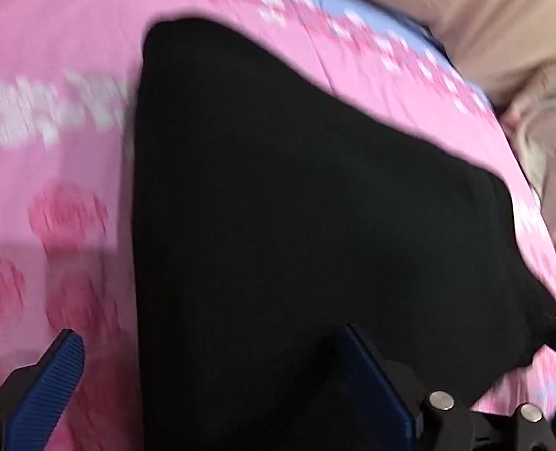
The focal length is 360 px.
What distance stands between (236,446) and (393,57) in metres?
0.541

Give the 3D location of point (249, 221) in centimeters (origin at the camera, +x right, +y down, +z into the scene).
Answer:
(-1.2, -0.2, 14.5)

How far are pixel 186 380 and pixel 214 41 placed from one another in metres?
0.187

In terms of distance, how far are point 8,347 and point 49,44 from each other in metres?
0.205

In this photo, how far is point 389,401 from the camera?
0.262 feet

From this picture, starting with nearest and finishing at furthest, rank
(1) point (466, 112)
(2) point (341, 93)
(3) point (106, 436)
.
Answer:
(3) point (106, 436), (2) point (341, 93), (1) point (466, 112)

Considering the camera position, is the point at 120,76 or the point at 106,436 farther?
the point at 120,76

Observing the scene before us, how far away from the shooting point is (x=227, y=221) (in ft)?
0.463

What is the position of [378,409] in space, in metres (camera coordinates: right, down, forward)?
(0.029, 0.048, 0.084)

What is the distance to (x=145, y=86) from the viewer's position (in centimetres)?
17.1

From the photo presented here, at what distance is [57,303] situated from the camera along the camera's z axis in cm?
12.3

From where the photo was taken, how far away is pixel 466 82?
0.651m

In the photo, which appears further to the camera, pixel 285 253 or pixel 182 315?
pixel 285 253

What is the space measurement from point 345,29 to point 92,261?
47.2cm

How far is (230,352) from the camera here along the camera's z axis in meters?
0.118

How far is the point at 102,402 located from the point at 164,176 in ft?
0.321

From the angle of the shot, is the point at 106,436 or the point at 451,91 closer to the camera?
the point at 106,436

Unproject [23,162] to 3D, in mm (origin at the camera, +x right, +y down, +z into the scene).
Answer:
(-124, -33, 142)

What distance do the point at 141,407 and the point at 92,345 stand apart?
1.28 inches

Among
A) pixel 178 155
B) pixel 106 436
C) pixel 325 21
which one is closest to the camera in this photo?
pixel 106 436

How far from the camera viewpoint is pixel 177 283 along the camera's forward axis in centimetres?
12.3

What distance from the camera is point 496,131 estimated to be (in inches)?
23.56

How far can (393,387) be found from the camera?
0.083 metres
